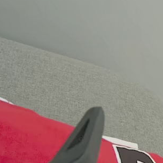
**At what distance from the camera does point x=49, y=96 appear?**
The camera is 28.9 cm from point x=49, y=96.

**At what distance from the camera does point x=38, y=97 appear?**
The camera is 28.4 cm from point x=38, y=97.

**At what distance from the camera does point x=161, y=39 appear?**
The camera is 59.4 cm from point x=161, y=39.

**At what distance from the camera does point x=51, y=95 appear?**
The camera is 29.1 cm from point x=51, y=95.

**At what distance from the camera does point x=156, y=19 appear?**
The camera is 55.9 cm from point x=156, y=19.

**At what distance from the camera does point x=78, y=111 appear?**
The camera is 28.6 cm from point x=78, y=111.

